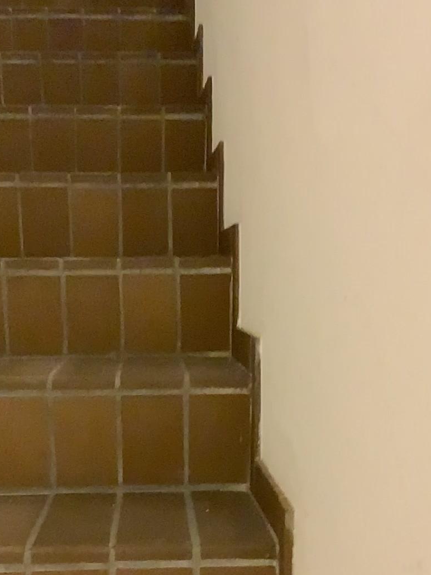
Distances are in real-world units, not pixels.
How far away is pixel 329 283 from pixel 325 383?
10cm

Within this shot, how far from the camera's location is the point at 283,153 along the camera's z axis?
1.18m

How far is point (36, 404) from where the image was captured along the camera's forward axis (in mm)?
1355

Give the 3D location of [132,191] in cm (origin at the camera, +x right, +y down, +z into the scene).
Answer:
(-18, -21, 201)

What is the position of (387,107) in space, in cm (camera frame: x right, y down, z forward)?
(13, -14, 70)

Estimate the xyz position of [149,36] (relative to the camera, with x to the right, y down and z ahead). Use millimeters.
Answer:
(-197, -742, 2736)

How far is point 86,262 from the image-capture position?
167 cm

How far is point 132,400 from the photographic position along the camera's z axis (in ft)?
4.50

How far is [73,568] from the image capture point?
1087 mm

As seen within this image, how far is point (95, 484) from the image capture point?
4.48 ft

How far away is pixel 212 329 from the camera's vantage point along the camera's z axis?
1665 millimetres

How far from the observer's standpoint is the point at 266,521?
1.16 m

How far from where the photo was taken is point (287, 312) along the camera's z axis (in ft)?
3.70
